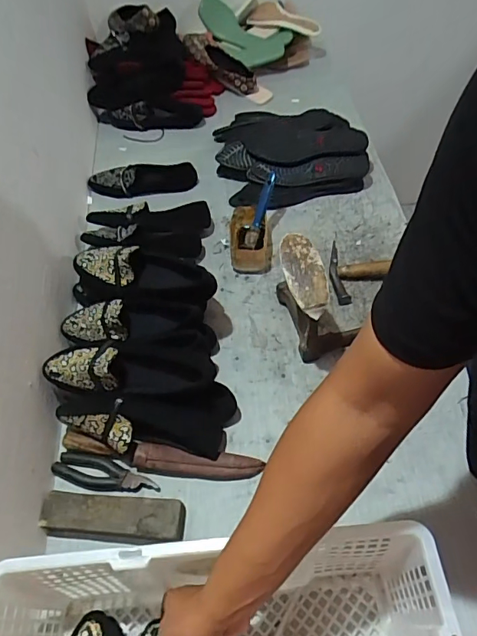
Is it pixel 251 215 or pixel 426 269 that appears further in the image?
pixel 251 215

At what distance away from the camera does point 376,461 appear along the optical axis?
408mm

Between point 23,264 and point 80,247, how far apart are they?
23.8cm

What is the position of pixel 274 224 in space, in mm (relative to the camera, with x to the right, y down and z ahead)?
(76, -199, 986)

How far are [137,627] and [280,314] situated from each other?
523 mm

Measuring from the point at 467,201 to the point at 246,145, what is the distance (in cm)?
82.9

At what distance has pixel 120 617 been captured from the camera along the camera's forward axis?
59.5 centimetres

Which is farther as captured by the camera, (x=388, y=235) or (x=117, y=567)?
(x=388, y=235)

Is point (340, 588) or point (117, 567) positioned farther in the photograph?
point (340, 588)

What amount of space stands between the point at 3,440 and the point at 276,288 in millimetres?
501

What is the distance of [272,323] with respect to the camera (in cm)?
84.4

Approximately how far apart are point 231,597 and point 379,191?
2.665ft

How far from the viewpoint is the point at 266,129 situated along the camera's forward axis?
1.072m

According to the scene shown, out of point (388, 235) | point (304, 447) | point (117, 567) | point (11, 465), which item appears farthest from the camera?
point (388, 235)

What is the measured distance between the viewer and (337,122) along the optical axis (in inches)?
39.59

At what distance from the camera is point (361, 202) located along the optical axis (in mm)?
970

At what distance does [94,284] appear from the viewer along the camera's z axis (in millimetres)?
795

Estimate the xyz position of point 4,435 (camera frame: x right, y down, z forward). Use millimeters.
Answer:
(-298, 150, 588)

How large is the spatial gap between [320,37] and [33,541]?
1.281m

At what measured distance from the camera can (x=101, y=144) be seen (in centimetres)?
120.0

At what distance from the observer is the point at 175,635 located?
0.455 m

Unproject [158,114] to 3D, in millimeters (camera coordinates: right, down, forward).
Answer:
(-200, -508, 1153)

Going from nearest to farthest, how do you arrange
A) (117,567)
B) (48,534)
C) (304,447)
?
1. (304,447)
2. (117,567)
3. (48,534)
